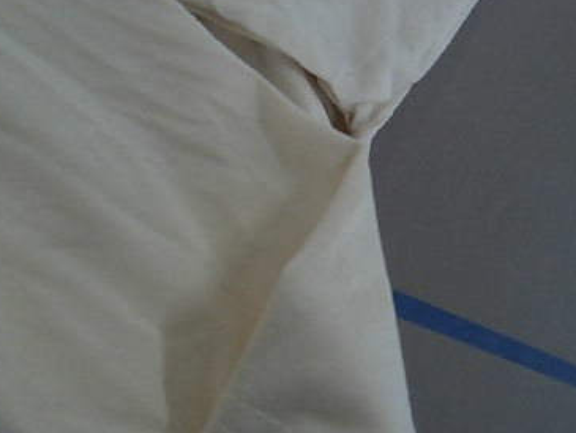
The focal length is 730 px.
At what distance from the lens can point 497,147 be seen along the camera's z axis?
12.58 inches

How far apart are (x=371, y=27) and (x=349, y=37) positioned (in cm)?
1.1

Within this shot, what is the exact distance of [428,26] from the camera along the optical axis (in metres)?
0.276

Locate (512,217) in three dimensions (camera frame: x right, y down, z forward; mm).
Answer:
(102, 0, 327)

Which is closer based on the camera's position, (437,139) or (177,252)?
(177,252)

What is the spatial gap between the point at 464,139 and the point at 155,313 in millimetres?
158

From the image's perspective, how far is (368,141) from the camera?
26.6 cm

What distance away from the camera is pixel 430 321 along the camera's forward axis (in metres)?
0.303

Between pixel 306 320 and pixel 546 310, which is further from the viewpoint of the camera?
pixel 546 310

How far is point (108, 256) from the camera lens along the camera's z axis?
0.215 meters

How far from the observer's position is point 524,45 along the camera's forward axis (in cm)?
32.5

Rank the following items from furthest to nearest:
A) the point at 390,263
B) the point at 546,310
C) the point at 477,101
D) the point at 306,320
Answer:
the point at 546,310, the point at 477,101, the point at 390,263, the point at 306,320

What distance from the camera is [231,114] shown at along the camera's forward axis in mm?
234

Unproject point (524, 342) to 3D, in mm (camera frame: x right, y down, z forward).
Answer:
(110, 59, 336)

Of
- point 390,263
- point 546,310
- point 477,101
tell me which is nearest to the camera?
point 390,263

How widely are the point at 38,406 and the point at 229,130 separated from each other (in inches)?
3.79

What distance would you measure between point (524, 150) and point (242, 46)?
15.2 cm

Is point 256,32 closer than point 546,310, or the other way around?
point 256,32

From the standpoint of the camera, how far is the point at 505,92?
320 mm

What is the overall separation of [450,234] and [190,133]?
0.130 m

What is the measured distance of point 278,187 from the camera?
0.790 ft

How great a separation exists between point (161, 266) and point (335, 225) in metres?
0.056

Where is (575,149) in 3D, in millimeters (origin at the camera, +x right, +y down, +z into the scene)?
(140, -33, 348)
